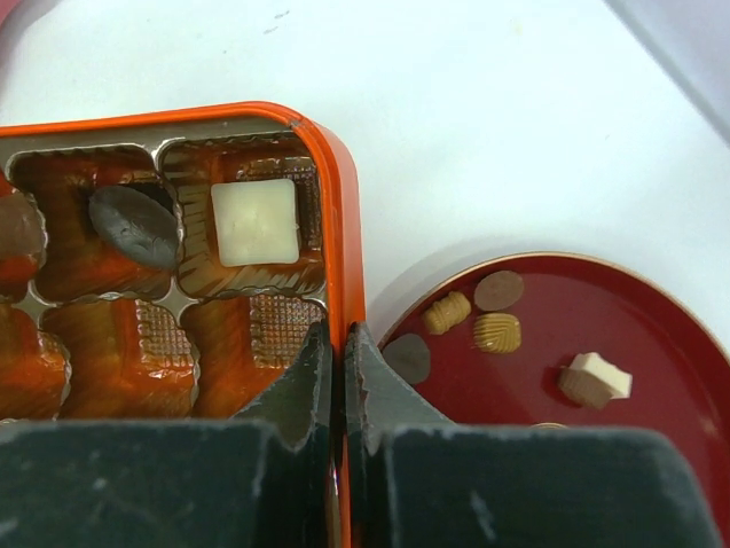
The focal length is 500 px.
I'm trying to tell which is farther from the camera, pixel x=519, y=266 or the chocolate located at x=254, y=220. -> pixel x=519, y=266
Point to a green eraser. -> Not visible
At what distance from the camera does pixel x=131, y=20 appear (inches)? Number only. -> 13.7
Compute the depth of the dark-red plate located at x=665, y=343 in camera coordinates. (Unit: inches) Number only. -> 14.7
